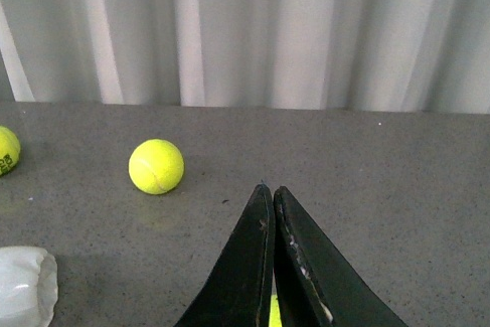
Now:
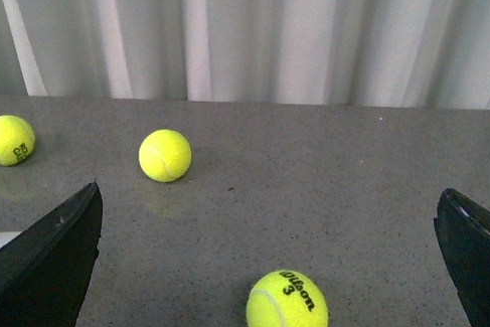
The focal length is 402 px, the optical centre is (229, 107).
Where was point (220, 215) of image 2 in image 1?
[214, 230]
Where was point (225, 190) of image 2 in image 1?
[220, 202]
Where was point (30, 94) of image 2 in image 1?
[17, 99]
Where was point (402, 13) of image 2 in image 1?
[402, 16]
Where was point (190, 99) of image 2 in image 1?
[183, 104]
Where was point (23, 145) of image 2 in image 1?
[7, 156]
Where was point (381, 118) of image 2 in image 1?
[381, 123]
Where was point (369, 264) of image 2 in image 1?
[371, 282]
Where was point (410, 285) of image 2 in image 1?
[413, 305]
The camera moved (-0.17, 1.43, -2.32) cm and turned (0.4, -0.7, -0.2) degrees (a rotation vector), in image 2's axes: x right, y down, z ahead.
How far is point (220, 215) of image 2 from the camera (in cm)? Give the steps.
Match in image 1: (214, 230)
Lens distortion: small
With the camera's turn undone = (214, 230) rotated by (-0.4, 0.7, 0.2) degrees = (218, 233)
Parallax in y = 233 - 215 = 18 px
Pixels from centre = 233 - 107 = 126 px
Depth = (focal length × move down - pixels from centre × move ahead) / parallax = (402 × 1.43 - 126 × (-2.32)) / 18 = (574.86 - (-292.32)) / 18 = 867.18 / 18 = 48.2 cm
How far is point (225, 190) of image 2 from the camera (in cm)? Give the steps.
Match in image 1: (220, 202)
Lens distortion: small
With the camera's turn undone = (220, 202) rotated by (-0.4, 0.7, 0.2) degrees = (225, 205)
Parallax in y = 205 - 190 = 15 px
Pixels from centre = 205 - 107 = 98 px
Depth = (focal length × move down - pixels from centre × move ahead) / parallax = (402 × 1.43 - 98 × (-2.32)) / 15 = (574.86 - (-227.36)) / 15 = 802.22 / 15 = 53.5 cm
